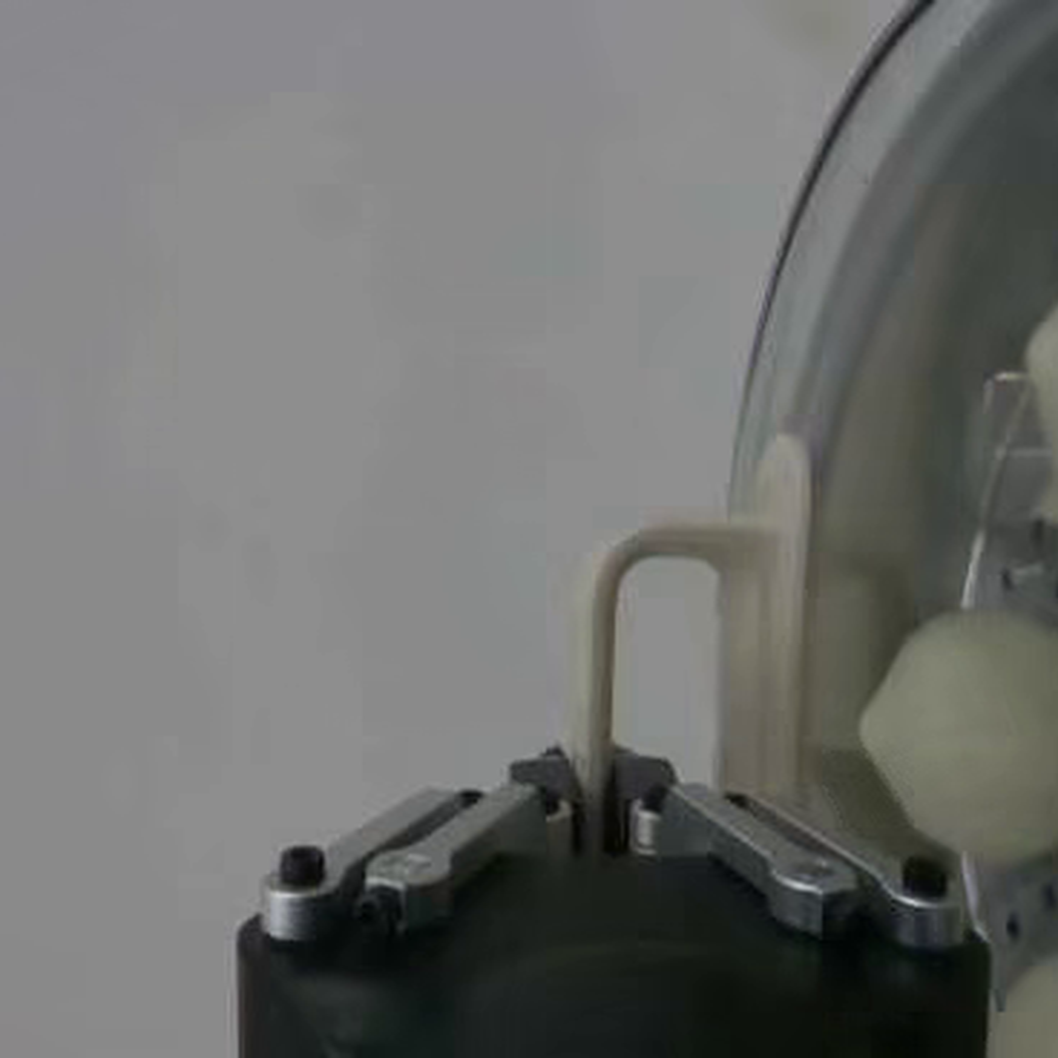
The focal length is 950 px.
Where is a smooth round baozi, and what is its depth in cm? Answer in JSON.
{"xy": [978, 714], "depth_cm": 25.9}
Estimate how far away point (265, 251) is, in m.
0.498
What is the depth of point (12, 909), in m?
0.501
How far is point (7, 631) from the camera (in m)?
0.499
